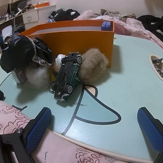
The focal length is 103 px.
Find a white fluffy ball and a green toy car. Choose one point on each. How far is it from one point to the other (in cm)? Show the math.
White fluffy ball: pixel (36, 77), depth ~ 13.3 cm
Green toy car: pixel (68, 74), depth ~ 13.2 cm
Gap across the image ~ 5.0 cm
Depth gap = 13.3 - 13.2 = 0.1 cm
Total distance = sqrt(gap across the image**2 + depth gap**2) = sqrt(5.0**2 + 0.1**2) = 5.0 cm
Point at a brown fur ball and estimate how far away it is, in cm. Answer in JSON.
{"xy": [94, 65], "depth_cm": 14.0}
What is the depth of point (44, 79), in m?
0.141
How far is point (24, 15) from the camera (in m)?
1.069
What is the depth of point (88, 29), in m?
0.238
